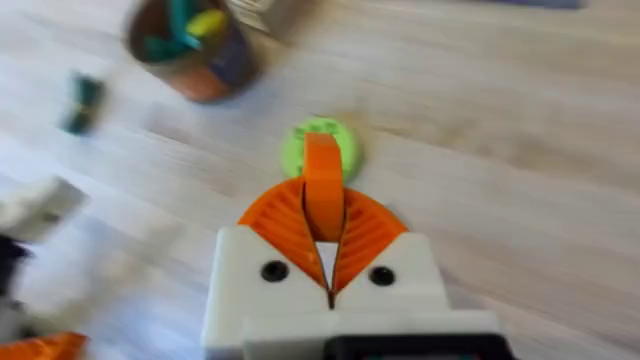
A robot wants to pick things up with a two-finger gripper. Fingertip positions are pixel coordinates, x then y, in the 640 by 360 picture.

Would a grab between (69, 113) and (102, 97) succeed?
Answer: Yes

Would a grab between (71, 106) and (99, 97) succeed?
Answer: Yes

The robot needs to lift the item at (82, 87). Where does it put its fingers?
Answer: [[63, 100], [101, 107]]

